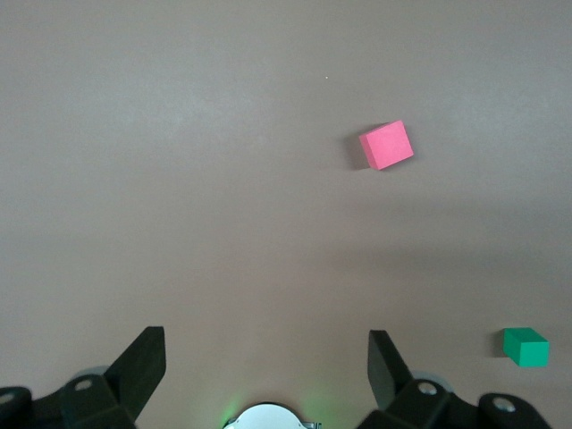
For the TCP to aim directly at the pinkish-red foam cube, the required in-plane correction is 162 millimeters to the right and 143 millimeters up.
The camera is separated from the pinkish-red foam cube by 540 millimeters.
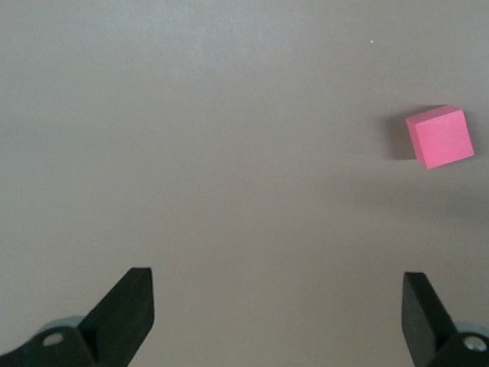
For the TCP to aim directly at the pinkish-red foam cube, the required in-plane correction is 172 millimeters to the right and 36 millimeters up.
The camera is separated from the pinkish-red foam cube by 513 millimeters.
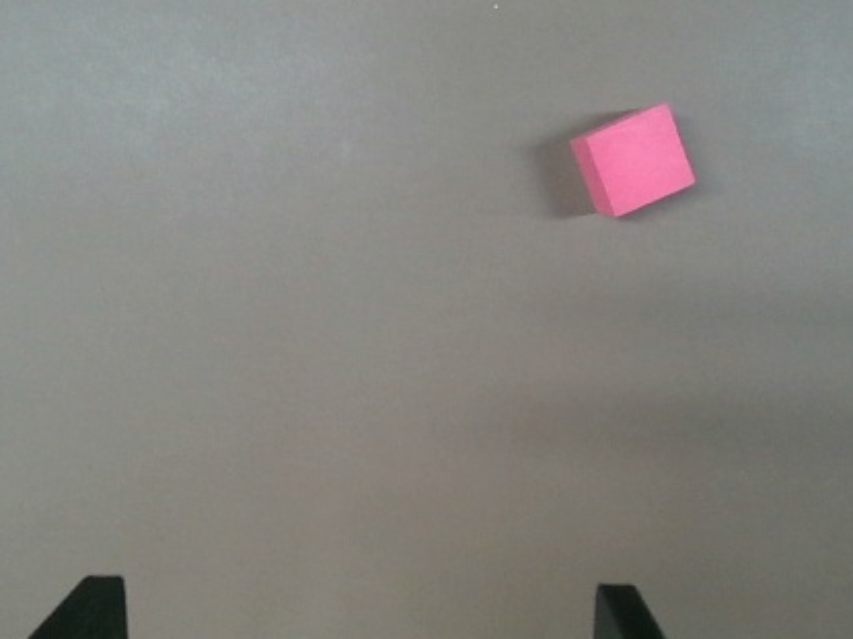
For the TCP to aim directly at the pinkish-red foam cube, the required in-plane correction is 163 millimeters to the right and 139 millimeters up.
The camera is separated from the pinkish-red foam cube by 543 millimeters.
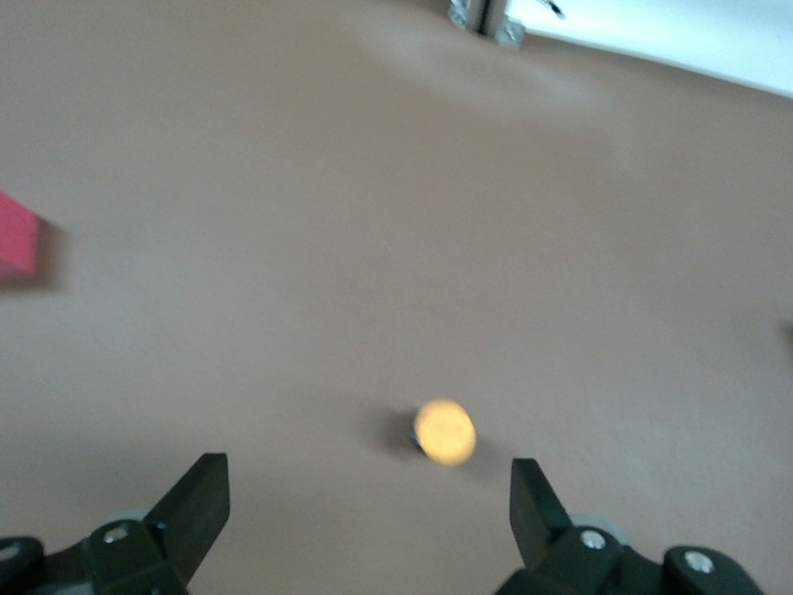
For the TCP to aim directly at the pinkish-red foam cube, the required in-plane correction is 319 millimeters to the left and 109 millimeters up.
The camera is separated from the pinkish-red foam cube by 410 millimeters.
